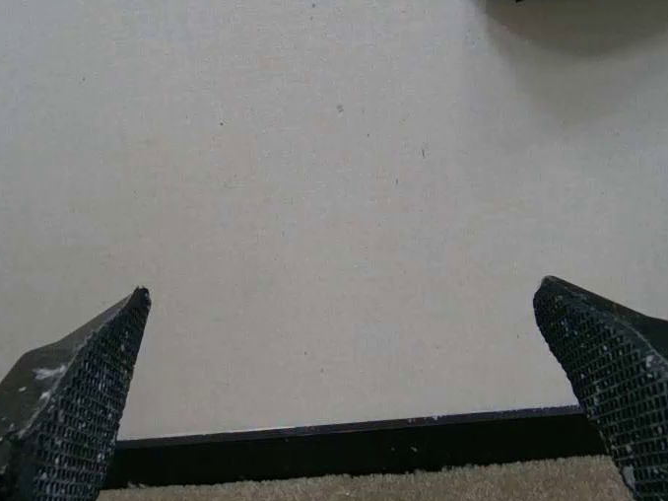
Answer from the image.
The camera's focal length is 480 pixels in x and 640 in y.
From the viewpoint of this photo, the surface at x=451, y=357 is 0.531 meters away.
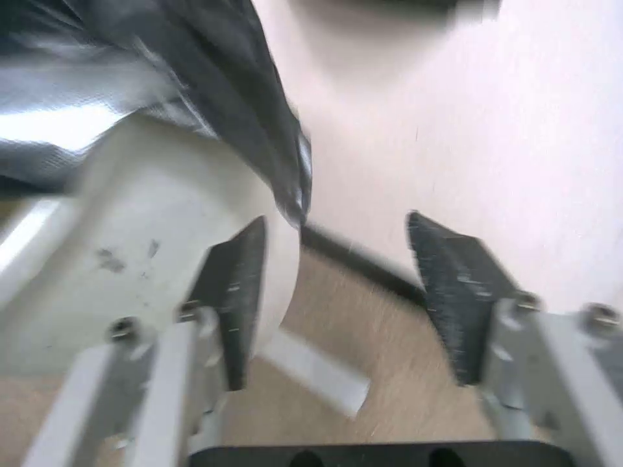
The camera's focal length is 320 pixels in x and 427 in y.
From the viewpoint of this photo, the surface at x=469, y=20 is 0.348 meters away.
